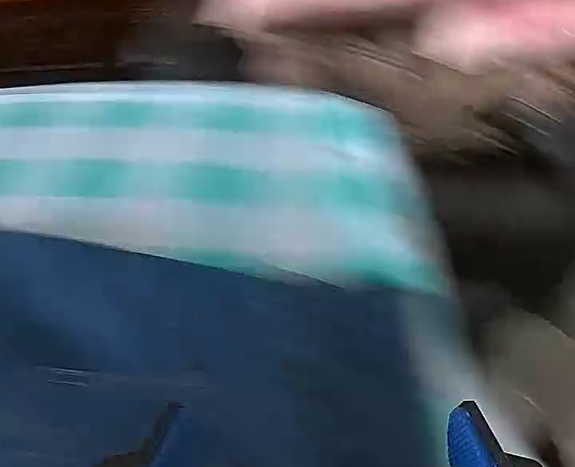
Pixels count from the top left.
<question>At which pixel can you see a checked cover, and how far away, in millimetres?</question>
<answer>(x=65, y=159), 406 mm</answer>
<question>The spot at pixel (x=195, y=99) and the spot at pixel (x=205, y=187): which of them is farther from the lens?</question>
<answer>spot at pixel (x=195, y=99)</answer>
